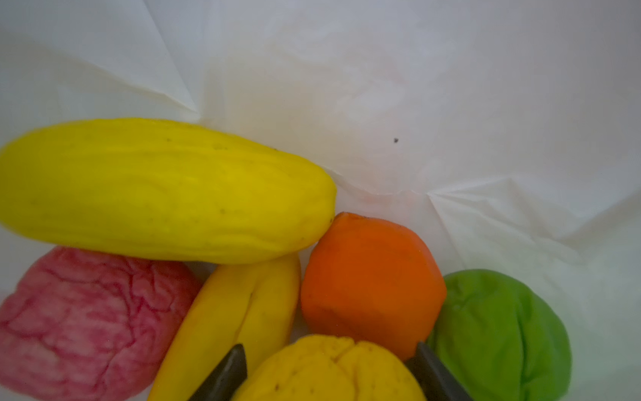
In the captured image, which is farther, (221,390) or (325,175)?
(325,175)

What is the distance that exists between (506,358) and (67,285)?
0.586 ft

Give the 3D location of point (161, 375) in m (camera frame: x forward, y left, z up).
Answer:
(0.102, 0.064, -0.066)

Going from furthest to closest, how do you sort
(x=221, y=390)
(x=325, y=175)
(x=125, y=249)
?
(x=325, y=175)
(x=125, y=249)
(x=221, y=390)

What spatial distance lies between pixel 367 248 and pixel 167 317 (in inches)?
3.64

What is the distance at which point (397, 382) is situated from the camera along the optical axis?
0.067m

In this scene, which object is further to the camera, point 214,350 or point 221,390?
point 214,350

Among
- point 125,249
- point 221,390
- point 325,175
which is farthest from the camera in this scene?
point 325,175

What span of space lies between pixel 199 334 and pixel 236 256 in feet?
0.120

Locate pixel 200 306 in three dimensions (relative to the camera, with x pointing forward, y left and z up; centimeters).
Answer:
(11.4, 5.3, -4.5)

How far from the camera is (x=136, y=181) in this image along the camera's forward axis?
0.082 metres

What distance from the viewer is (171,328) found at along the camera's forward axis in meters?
0.111

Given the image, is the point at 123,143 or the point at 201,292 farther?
the point at 201,292

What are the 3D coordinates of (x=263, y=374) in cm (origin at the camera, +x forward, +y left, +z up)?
(7.0, 1.6, -4.6)

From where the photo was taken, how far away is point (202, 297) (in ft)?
0.387

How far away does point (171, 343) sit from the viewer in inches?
4.36

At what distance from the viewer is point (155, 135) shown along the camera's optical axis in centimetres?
9.0

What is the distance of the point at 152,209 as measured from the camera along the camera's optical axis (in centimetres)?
8.4

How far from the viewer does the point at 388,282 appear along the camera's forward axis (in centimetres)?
11.1

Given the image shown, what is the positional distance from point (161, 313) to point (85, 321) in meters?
0.024

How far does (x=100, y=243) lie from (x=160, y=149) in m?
0.037

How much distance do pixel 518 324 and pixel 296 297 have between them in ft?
0.343

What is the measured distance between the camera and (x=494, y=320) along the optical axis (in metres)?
0.112
